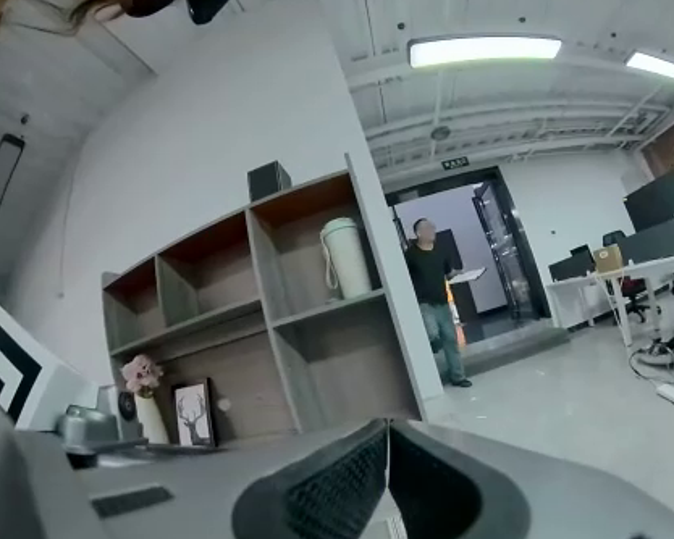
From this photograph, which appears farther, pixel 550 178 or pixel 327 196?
pixel 550 178

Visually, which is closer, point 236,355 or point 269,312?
point 269,312

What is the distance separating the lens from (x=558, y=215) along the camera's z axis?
2.575 meters

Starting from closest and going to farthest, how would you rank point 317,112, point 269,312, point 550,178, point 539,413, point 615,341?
point 269,312 < point 317,112 < point 539,413 < point 615,341 < point 550,178

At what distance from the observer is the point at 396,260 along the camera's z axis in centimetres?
58.5

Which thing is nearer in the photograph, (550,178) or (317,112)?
(317,112)

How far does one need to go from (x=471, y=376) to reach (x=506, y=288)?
143.5cm

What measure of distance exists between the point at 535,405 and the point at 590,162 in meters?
3.978

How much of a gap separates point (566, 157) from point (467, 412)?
4027 mm

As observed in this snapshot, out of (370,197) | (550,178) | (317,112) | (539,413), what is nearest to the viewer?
(370,197)

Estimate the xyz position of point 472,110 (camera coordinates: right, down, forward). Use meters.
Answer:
(1.316, -1.720, 2.091)

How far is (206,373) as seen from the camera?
672 mm

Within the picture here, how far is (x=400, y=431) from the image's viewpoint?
8.7cm

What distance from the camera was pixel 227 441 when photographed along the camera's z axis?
23.55 inches

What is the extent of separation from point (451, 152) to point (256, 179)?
10.536 feet

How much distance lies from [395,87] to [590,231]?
10.771 ft

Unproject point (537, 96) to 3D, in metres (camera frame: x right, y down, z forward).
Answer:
(2.101, -2.082, 1.900)

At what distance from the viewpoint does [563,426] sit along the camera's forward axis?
0.860 meters

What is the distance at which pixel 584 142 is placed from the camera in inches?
91.33

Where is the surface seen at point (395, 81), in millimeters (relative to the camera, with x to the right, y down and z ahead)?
(431, -1674, 1865)

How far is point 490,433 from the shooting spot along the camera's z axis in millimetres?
1180

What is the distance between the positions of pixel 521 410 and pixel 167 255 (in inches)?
85.79

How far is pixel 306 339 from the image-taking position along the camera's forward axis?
0.608m
